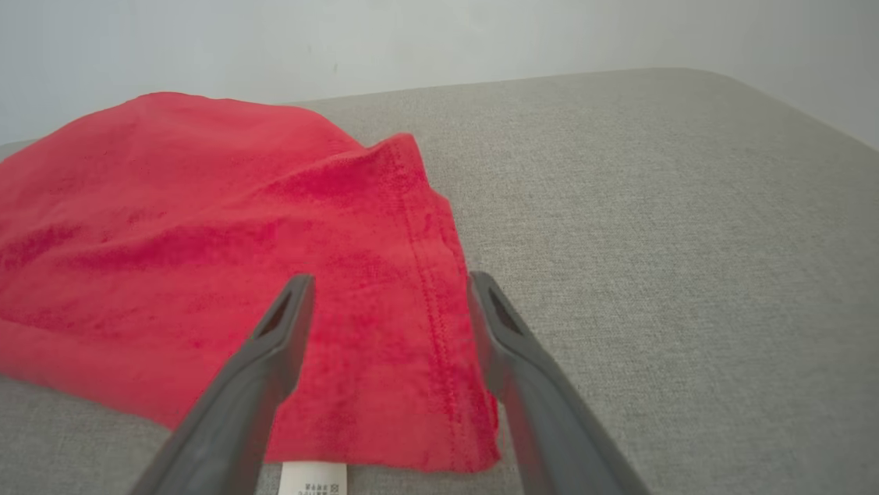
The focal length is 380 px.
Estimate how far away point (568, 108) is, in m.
0.322
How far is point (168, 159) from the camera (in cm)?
26.9
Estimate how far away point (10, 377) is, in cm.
18.3
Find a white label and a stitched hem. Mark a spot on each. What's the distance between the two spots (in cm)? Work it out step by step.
White label: at (311, 494), depth ~ 13.4 cm
Stitched hem: at (435, 315), depth ~ 17.0 cm
Offset in the image plane ~ 7.6 cm
Depth offset = 17.0 - 13.4 = 3.6 cm
Straight-line distance = sqrt(offset in the image plane**2 + depth offset**2) = sqrt(7.6**2 + 3.6**2) = 8.4 cm
